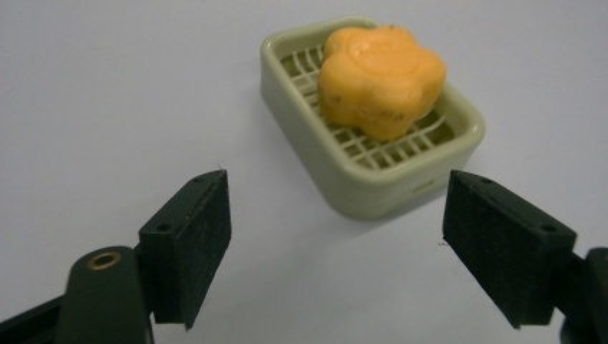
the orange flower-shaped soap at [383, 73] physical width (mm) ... 60
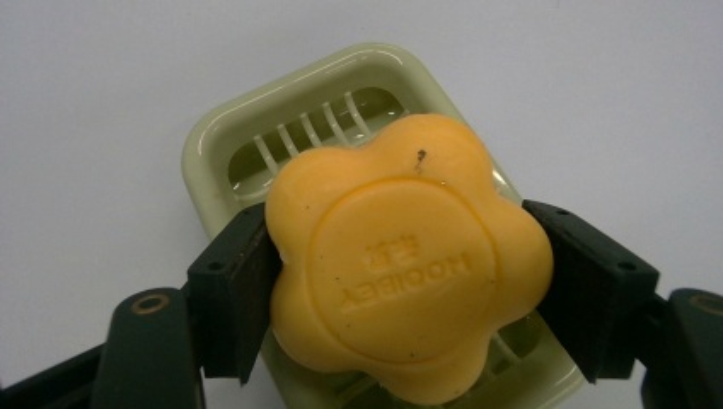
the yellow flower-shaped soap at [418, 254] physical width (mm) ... 52
